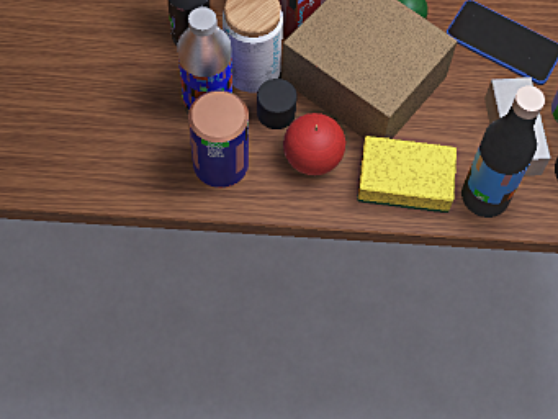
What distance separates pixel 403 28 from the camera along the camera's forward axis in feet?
4.089

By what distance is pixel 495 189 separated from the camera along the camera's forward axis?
1.167m

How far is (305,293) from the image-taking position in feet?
6.636

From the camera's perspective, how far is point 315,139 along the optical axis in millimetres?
1200

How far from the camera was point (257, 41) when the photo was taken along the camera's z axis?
1195 mm

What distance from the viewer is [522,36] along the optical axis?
1.339 metres

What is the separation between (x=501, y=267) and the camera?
80.83 inches

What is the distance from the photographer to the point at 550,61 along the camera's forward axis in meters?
1.324

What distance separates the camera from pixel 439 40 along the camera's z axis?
1241mm
